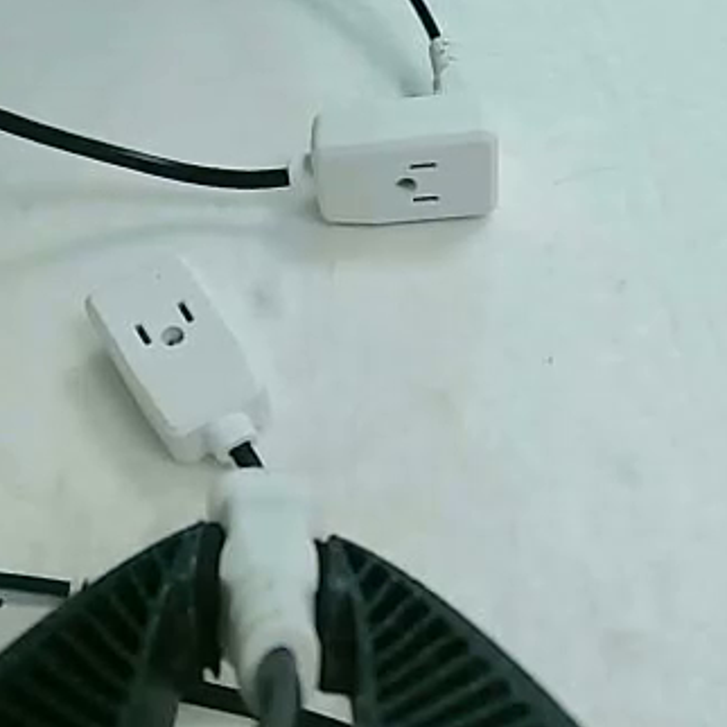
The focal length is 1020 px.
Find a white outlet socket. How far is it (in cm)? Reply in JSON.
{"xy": [177, 353], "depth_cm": 25.1}
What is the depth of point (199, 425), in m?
0.242
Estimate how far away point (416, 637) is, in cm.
11.1
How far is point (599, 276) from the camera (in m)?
0.276
